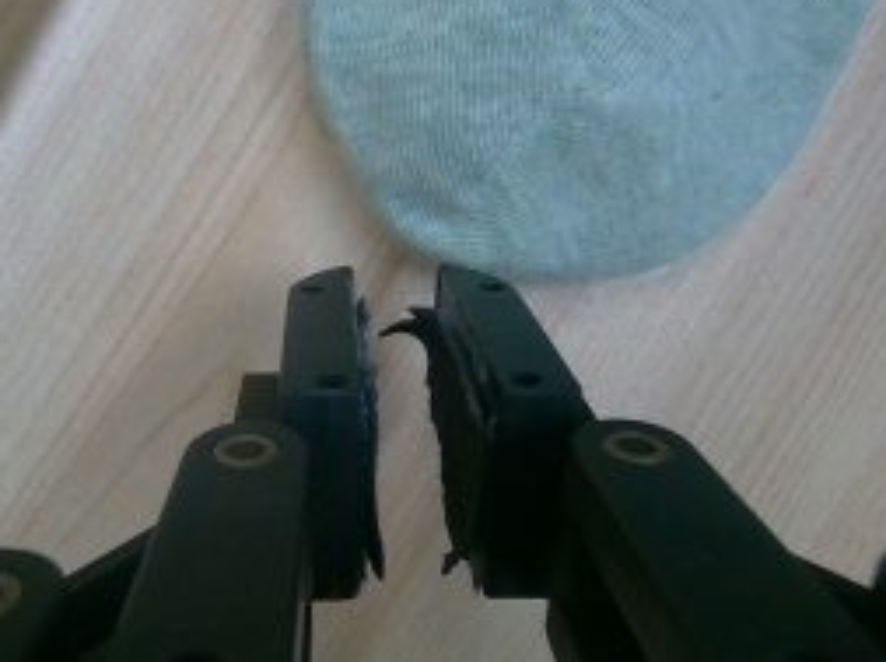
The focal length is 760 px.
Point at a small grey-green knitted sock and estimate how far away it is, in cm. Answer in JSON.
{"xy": [576, 71], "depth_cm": 11.0}
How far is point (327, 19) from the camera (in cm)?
11.1
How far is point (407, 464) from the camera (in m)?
0.12
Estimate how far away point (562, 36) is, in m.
0.11
